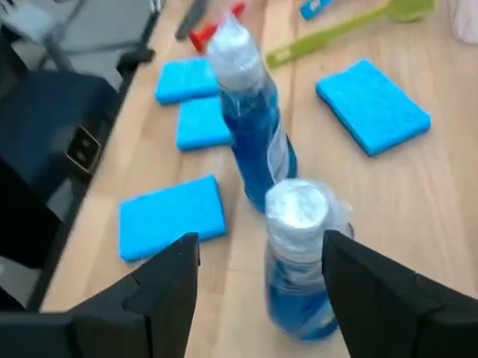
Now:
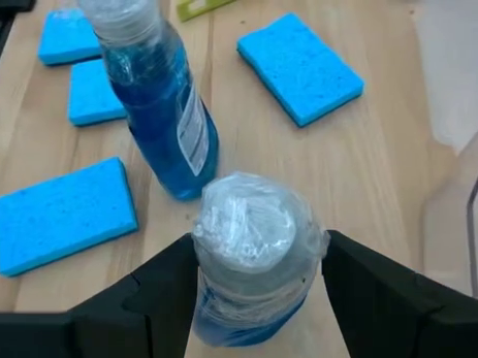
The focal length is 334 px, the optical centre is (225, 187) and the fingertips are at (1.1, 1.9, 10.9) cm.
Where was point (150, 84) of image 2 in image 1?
[252, 117]
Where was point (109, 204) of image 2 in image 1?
[204, 212]
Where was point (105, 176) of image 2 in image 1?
[203, 189]
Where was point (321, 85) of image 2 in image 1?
[391, 120]
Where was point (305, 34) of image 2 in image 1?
[377, 77]
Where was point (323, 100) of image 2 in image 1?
[392, 133]
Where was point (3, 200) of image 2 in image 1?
[125, 203]
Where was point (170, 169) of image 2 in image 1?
[260, 184]
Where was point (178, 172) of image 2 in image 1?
[265, 187]
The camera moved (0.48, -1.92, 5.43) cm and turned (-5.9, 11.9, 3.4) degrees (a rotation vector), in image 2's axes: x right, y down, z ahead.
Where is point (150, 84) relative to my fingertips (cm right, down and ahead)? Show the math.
Same point in image 1: (252, 117)
Lens distortion: small
Without the rotation = (252, 117) rotated by (5.9, -11.9, -3.4) degrees = (177, 80)
Shift in x = 177 - 150 = 27 px
Pixels from centre = 177 - 225 = -48 px
Depth = (focal length × move right - pixels from centre × move ahead) / shift = (334 × 0.48 - (-48) × 5.43) / 27 = (160.32 - (-260.64)) / 27 = 420.96 / 27 = 15.6 cm
Right of the camera = (x - centre x) × depth / focal length = (150 - 225) × 15.6 / 334 = -3.5 cm
Down from the camera = (y - centre y) × depth / focal length = (84 - 187) × 15.6 / 334 = -4.8 cm
Offset = (right, down, depth) - fingertips = (-3.5, -4.8, 15.6) - (1.1, 1.9, 10.9) = (-4.6, -6.7, 4.7) cm
Would the fingertips close on that exact spot? no
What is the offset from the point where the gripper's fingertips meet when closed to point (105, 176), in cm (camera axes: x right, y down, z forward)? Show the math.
Same point in image 1: (203, 189)
Lens distortion: small
Without the rotation = (203, 189) rotated by (5.9, -11.9, -3.4) degrees = (130, 157)
Shift in x = 130 - 105 = 25 px
Pixels from centre = 130 - 225 = -95 px
Depth = (focal length × move right - pixels from centre × move ahead) / shift = (334 × 0.48 - (-95) × 5.43) / 25 = (160.32 - (-515.85)) / 25 = 676.17 / 25 = 27.0 cm
Right of the camera = (x - centre x) × depth / focal length = (105 - 225) × 27.0 / 334 = -9.7 cm
Down from the camera = (y - centre y) × depth / focal length = (176 - 187) × 27.0 / 334 = -0.9 cm
Offset = (right, down, depth) - fingertips = (-9.7, -0.9, 27.0) - (1.1, 1.9, 10.9) = (-10.8, -2.8, 16.1) cm
Would the fingertips close on that exact spot? no
